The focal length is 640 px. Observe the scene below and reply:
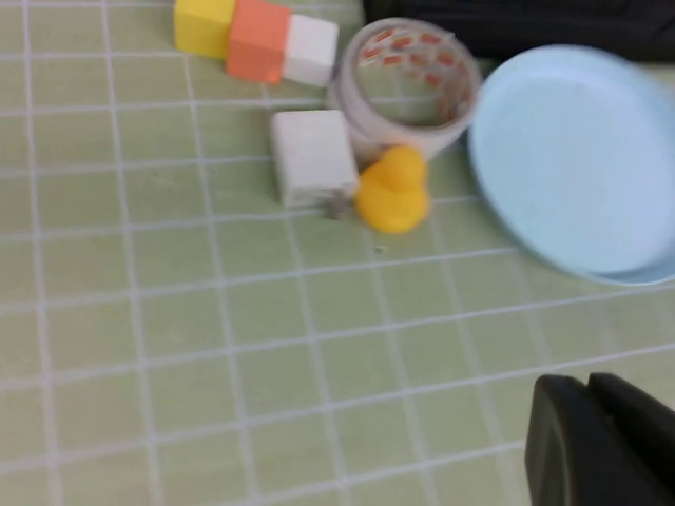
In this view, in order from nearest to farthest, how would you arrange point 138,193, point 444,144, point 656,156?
1. point 138,193
2. point 444,144
3. point 656,156

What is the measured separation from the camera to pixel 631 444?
0.089 metres

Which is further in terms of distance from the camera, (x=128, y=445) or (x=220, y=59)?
(x=220, y=59)

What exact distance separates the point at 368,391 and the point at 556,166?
0.223 metres

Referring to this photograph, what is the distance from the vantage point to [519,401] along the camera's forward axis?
389 mm

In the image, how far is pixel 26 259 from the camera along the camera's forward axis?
356 mm

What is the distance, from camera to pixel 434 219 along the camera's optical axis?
1.390 ft

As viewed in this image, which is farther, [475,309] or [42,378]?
[475,309]

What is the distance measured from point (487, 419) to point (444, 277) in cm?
9.0

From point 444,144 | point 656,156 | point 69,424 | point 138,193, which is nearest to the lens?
point 69,424

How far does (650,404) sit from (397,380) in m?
0.283

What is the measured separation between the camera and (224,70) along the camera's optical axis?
430 mm

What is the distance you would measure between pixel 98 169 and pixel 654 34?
16.83 inches

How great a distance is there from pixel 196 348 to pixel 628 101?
15.06 inches

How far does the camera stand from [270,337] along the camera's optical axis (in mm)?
369

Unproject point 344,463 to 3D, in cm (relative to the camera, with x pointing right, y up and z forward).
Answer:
(0.6, -10.8, 35.3)

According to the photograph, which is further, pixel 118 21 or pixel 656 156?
pixel 656 156

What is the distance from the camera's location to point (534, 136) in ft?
1.543

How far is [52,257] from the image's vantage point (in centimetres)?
35.9

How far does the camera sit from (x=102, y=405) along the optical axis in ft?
1.106

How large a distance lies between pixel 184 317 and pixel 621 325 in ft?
0.924

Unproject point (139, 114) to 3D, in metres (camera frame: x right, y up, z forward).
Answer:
(-0.122, 0.096, 0.404)

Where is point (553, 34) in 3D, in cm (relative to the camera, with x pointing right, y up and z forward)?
(16.4, 17.6, 48.5)
